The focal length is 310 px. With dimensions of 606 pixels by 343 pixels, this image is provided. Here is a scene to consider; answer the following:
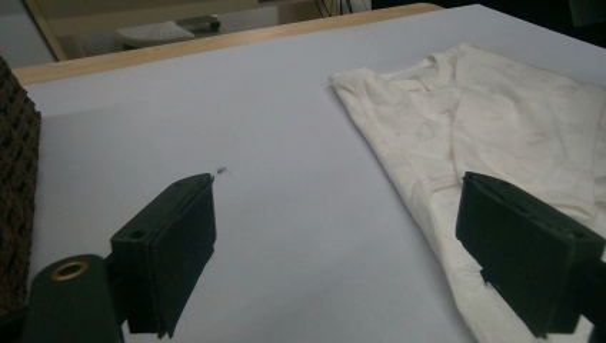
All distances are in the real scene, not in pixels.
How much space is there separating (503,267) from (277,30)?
1.465 ft

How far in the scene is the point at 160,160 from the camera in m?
0.215

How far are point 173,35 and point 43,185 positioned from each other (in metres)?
1.673

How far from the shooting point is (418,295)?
5.93 inches

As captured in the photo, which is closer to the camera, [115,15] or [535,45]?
[535,45]

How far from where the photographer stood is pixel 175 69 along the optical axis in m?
0.314

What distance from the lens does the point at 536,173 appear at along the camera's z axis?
21.0 centimetres

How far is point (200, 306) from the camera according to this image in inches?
5.69

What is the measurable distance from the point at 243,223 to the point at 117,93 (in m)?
0.195

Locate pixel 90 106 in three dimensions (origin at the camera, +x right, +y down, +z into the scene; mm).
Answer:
(-182, -56, 263)

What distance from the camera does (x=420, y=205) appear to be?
0.619 ft

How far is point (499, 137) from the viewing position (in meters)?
0.237

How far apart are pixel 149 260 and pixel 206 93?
0.242 metres

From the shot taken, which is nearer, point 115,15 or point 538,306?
point 538,306

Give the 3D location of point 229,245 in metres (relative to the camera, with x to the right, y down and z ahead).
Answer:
(-0.041, 0.040, 0.169)

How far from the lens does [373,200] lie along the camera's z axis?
19.3 centimetres

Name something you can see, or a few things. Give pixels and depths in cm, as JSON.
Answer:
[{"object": "basket", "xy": [15, 177], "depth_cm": 16.8}, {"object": "garment", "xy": [500, 129], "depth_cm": 24.4}]
